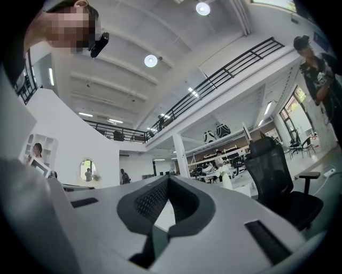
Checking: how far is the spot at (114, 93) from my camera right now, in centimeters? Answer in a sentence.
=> The spot at (114, 93) sits 469.3 cm from the camera.
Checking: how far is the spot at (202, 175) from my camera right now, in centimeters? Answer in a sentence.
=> The spot at (202, 175) sits 208.8 cm from the camera.
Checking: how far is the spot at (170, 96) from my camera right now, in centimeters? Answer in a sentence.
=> The spot at (170, 96) sits 580.1 cm from the camera.
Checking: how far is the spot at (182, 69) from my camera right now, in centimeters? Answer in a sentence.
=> The spot at (182, 69) sits 343.4 cm from the camera.
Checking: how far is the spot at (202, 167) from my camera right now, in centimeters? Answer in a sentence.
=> The spot at (202, 167) sits 226.2 cm from the camera.
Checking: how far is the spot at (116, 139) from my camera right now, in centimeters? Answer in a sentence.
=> The spot at (116, 139) sits 419.8 cm from the camera.
